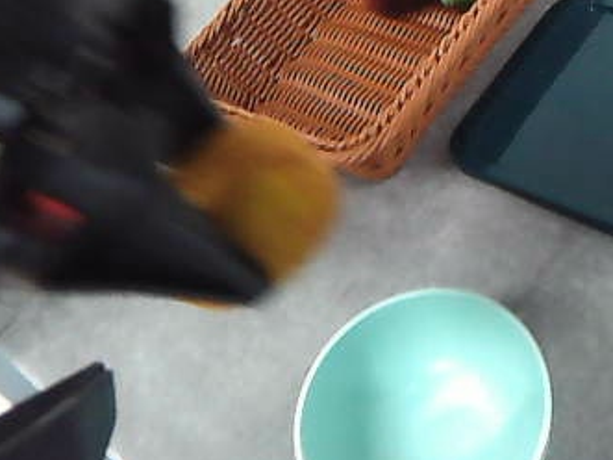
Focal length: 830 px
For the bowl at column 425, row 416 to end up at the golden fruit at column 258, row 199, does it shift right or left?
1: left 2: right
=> 1
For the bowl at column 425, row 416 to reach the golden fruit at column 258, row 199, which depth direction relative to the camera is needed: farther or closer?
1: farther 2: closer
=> 2
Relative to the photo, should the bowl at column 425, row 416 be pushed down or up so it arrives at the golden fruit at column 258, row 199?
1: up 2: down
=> 1
